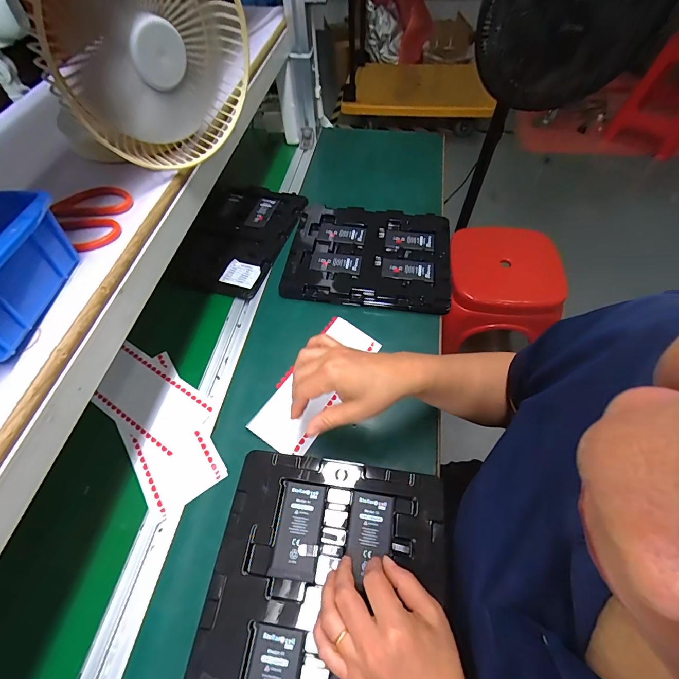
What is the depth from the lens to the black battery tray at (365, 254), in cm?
62.2
